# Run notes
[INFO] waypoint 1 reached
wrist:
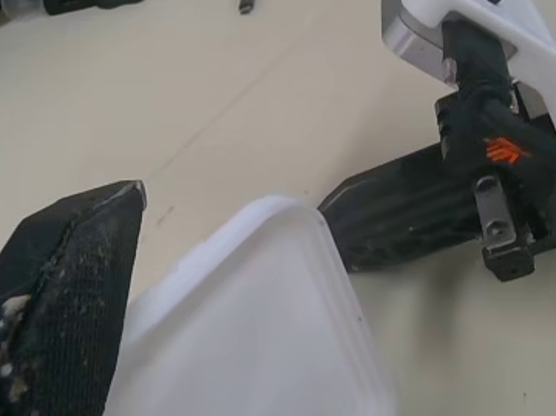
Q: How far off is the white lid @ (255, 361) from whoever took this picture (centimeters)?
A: 14.3 centimeters.
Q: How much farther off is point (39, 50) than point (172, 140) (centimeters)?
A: 9.0 centimeters behind.
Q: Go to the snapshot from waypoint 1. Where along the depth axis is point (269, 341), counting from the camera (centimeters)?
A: It's 14.6 centimeters away.
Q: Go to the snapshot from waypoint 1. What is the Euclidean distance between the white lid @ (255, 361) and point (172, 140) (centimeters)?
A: Straight line: 20.1 centimeters.
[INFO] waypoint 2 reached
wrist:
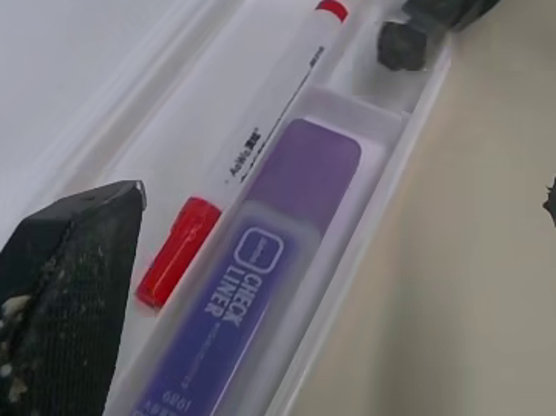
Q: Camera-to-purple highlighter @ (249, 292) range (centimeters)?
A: The purple highlighter @ (249, 292) sits about 16.7 centimeters away.
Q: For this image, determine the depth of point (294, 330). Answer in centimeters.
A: Roughly 17.1 centimeters from the viewpoint.
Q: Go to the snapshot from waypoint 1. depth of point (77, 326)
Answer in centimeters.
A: 7.5 centimeters or so.
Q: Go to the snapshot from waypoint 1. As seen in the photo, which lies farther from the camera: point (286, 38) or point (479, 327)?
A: That's point (286, 38).
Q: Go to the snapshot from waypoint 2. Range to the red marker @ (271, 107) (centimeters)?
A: I'd estimate 20.1 centimeters.
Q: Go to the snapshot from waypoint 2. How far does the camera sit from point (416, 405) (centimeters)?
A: Looks like 16.6 centimeters.
